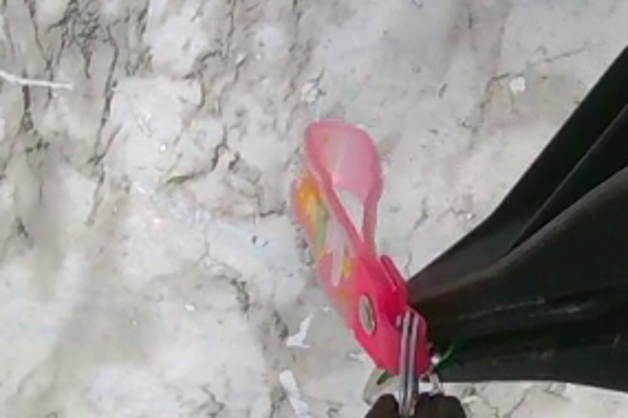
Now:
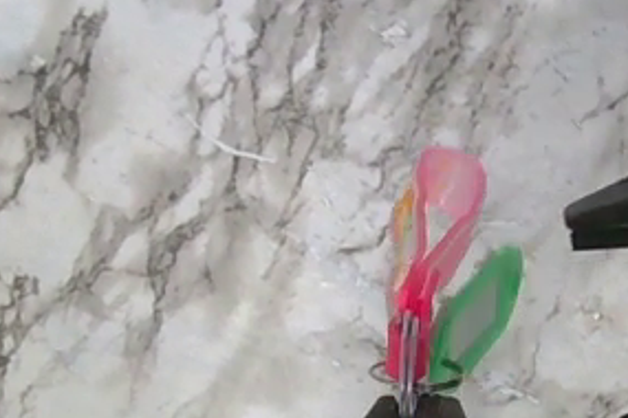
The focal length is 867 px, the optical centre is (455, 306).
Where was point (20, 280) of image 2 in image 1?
out of view
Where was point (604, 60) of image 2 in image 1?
out of view
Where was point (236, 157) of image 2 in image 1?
[25, 87]
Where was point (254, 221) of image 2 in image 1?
[62, 159]
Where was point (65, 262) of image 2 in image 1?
out of view
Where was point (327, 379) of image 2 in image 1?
[183, 325]
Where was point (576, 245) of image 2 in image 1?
moved
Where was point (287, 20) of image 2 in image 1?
out of view
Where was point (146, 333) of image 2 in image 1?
out of view
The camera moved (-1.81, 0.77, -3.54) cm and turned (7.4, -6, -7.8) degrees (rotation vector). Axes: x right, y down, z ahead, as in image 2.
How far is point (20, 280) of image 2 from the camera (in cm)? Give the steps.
Same point in image 1: out of view, so can't triangulate
Depth ≈ 38.3 cm
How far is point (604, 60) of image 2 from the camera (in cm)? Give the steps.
Same point in image 1: out of view, so can't triangulate
Depth ≈ 33.1 cm
